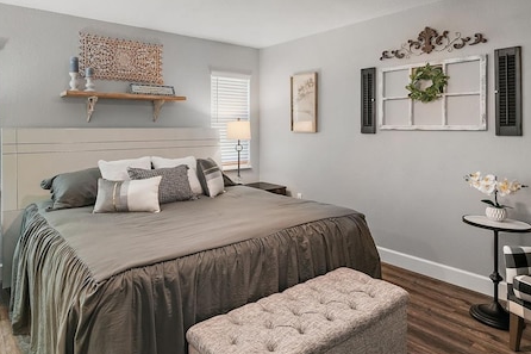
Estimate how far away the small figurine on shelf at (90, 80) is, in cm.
357.4
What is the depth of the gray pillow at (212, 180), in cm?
340.2
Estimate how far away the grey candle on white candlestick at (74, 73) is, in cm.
348.3
